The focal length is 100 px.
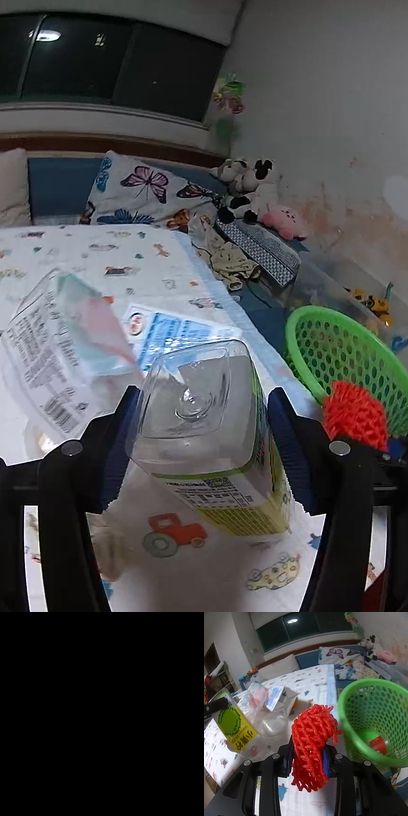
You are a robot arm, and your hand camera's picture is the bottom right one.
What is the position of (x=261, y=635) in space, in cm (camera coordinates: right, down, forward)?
(-107.8, -187.3, 156.6)

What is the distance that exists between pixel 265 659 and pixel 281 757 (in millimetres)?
2423

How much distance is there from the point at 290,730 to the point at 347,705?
0.155 m

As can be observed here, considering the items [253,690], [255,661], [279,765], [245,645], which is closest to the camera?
[279,765]

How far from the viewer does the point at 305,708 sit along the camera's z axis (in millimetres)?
261

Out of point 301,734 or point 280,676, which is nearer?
point 301,734

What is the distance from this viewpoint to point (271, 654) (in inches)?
70.52

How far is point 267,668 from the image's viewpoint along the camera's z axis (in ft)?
3.931

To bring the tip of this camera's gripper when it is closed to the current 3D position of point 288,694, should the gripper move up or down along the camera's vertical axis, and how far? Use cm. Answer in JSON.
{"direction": "up", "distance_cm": 7.9}

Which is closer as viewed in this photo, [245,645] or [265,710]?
[265,710]

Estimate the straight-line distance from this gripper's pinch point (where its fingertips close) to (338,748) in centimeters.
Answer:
5.9

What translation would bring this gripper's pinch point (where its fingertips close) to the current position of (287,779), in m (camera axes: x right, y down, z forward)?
(-0.033, 0.074, 0.002)

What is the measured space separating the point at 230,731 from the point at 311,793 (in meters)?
0.173

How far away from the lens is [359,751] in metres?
0.128

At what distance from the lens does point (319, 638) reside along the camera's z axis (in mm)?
1454

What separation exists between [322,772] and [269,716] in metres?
0.188

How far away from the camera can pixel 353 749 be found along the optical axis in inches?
5.70

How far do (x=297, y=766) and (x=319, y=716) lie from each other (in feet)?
0.186

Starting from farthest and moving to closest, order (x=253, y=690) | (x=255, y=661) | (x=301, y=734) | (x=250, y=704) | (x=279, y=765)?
(x=255, y=661) > (x=253, y=690) > (x=250, y=704) > (x=301, y=734) > (x=279, y=765)

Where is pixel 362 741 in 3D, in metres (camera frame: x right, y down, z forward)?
(0.087, 0.043, 0.129)

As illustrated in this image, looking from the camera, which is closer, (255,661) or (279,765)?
(279,765)

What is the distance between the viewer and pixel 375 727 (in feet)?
1.103

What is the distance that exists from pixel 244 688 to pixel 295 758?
1907 mm

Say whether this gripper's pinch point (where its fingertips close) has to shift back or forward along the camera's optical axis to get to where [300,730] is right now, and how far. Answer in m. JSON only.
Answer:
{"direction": "back", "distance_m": 0.029}

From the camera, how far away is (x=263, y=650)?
1.821 m

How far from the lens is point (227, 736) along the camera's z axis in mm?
135

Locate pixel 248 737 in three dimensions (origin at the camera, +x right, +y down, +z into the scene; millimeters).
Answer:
(-113, 46, 162)
